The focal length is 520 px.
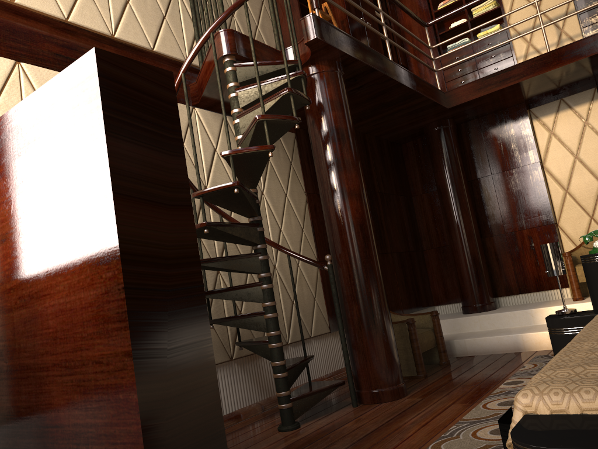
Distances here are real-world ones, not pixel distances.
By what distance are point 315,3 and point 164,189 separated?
2125 mm

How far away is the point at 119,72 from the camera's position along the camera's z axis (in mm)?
1638

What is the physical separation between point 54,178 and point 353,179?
2.00m

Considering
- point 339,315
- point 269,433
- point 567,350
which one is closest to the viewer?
point 567,350

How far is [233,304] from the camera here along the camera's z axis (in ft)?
10.9

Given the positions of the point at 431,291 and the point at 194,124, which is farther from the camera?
the point at 431,291

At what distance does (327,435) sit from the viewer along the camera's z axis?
261 centimetres

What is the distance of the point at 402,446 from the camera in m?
2.23

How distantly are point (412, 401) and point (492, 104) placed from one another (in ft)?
10.4

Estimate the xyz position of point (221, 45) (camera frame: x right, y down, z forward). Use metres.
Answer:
(-0.47, -1.09, 3.14)

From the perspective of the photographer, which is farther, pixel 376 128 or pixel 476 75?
pixel 476 75

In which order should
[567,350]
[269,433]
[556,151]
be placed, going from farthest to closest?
[556,151], [269,433], [567,350]

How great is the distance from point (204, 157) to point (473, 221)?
2828mm

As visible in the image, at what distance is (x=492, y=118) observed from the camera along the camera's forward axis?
17.2 feet

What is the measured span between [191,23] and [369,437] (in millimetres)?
3066

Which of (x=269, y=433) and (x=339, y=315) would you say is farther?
(x=339, y=315)

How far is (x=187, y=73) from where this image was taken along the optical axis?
151 inches

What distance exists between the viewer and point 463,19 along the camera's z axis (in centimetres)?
570

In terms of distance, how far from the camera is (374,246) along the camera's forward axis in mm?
3309

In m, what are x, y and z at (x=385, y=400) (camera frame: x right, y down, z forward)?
(0.52, 1.05, 3.11)

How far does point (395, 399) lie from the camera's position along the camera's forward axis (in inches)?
123

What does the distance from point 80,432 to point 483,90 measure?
4.28 m

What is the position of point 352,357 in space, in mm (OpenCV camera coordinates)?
(335, 833, 3247)
